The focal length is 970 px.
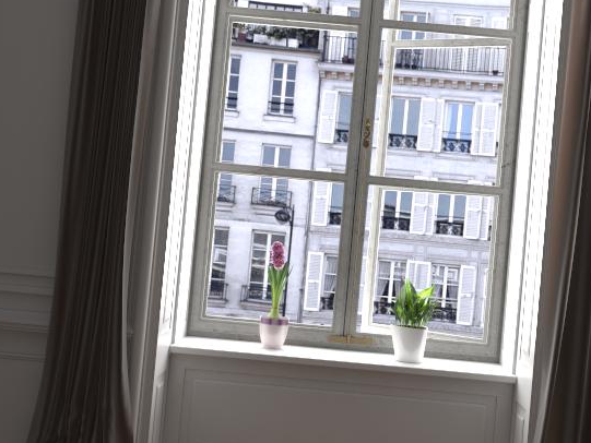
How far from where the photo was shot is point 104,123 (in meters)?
3.76

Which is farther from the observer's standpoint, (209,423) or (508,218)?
(508,218)

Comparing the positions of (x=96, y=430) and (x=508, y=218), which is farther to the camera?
(x=508, y=218)

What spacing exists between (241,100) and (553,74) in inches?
149

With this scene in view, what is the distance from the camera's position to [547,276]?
145 inches

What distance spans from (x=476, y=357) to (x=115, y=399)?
1690 mm

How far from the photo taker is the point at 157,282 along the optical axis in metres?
3.82

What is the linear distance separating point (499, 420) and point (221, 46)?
2.10 metres

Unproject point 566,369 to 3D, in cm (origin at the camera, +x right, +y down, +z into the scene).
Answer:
(103, 56, 365)

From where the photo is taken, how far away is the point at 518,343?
13.5 ft

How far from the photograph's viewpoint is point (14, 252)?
3.86m

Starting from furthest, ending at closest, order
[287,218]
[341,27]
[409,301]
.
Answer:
[287,218] → [341,27] → [409,301]

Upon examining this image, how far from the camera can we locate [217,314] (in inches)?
288

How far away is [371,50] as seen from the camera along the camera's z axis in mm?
4459

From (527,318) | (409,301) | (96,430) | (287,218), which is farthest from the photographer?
(287,218)

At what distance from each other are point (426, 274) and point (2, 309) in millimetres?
4068

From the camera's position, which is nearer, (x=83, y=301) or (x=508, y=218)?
(x=83, y=301)

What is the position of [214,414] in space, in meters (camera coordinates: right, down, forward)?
(-0.34, 0.82, 4.18)

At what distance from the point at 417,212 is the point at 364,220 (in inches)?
115

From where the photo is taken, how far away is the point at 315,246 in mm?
7351

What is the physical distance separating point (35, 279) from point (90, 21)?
1039mm

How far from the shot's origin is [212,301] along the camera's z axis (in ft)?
24.0

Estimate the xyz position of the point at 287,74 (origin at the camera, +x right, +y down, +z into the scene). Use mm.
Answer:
(-57, -1122, 7345)
